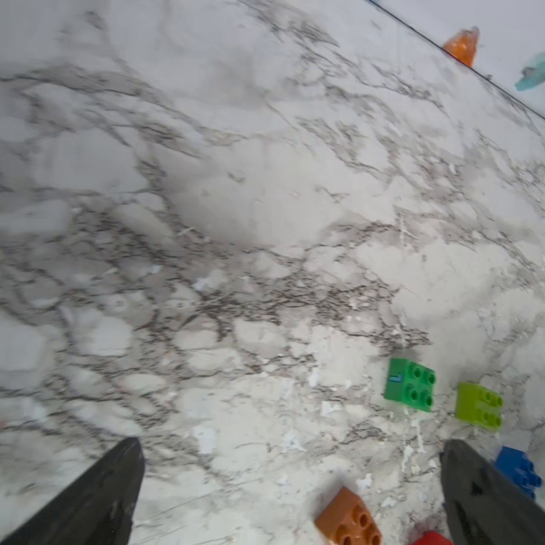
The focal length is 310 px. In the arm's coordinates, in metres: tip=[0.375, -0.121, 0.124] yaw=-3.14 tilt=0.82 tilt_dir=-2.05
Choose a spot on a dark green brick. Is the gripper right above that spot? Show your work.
Dark green brick: pixel (410, 384)
Where the gripper would land: (210, 403)
Offset right in the picture ≈ 0.152 m
Offset up in the picture ≈ 0.006 m
Picture right, in the arm's axes = (cos(yaw), sin(yaw)) = (cos(-3.14), sin(-3.14)) = (-1.000, -0.002)
Picture up, in the arm's axes = (-sin(yaw), cos(yaw)) = (0.002, -1.000)
Move = offset right · picture right + offset up · picture up = 0.152 · (-1.000, -0.002) + 0.006 · (0.002, -1.000) = (-0.152, -0.006) m
Goal = tip + move = (0.375, -0.121) + (-0.152, -0.006) = (0.223, -0.127) m
Distance to move = √((-0.152)² + (-0.006)²) = 0.152 m
Lined up (within 0.02 m)? 0.152 ≥ 0.02, so no
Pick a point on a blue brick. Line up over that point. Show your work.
Blue brick: pixel (520, 471)
Where the gripper would land: (210, 403)
Offset right in the picture ≈ 0.275 m
Offset up in the picture ≈ -0.068 m
Picture right, in the arm's axes = (cos(yaw), sin(yaw)) = (cos(-3.14), sin(-3.14)) = (-1.000, -0.002)
Picture up, in the arm's axes = (-sin(yaw), cos(yaw)) = (0.002, -1.000)
Move = offset right · picture right + offset up · picture up = 0.275 · (-1.000, -0.002) + (-0.068) · (0.002, -1.000) = (-0.275, 0.067) m
Goal = tip + move = (0.375, -0.121) + (-0.275, 0.067) = (0.100, -0.054) m
Distance to move = √((-0.275)² + 0.067²) = 0.283 m
Lined up before moving (within 0.02 m)? 0.283 ≥ 0.02, so no
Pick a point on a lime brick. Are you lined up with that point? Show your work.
Lime brick: pixel (478, 406)
Where the gripper would land: (210, 403)
Offset right in the picture ≈ 0.227 m
Offset up in the picture ≈ -0.013 m
Picture right, in the arm's axes = (cos(yaw), sin(yaw)) = (cos(-3.14), sin(-3.14)) = (-1.000, -0.002)
Picture up, in the arm's axes = (-sin(yaw), cos(yaw)) = (0.002, -1.000)
Move = offset right · picture right + offset up · picture up = 0.227 · (-1.000, -0.002) + (-0.013) · (0.002, -1.000) = (-0.227, 0.013) m
Goal = tip + move = (0.375, -0.121) + (-0.227, 0.013) = (0.148, -0.108) m
Distance to move = √((-0.227)² + 0.013²) = 0.227 m
Lined up (within 0.02 m)? 0.227 ≥ 0.02, so no
